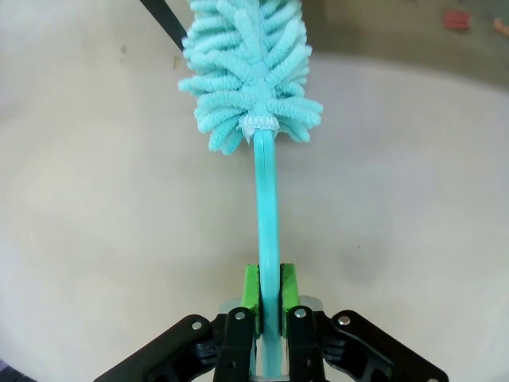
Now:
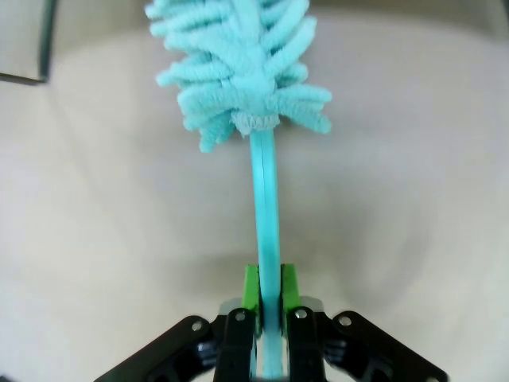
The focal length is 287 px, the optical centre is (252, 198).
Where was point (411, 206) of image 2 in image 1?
[487, 213]
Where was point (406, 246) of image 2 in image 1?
[483, 241]
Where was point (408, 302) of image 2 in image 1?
[481, 285]
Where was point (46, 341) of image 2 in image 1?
[132, 343]
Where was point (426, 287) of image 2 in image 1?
[492, 274]
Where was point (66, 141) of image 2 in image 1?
hidden
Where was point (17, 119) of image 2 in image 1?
[160, 101]
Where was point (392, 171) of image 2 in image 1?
[478, 188]
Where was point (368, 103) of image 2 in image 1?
[468, 140]
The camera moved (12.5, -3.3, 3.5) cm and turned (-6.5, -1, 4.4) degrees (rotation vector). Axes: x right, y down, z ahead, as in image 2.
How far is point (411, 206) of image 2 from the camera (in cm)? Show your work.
In image 1: (487, 213)
Lens distortion: too large to triangulate
Estimated depth ~ 17.2 cm
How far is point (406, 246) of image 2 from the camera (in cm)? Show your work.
In image 1: (483, 241)
Lens distortion: too large to triangulate
Estimated depth ~ 17.8 cm
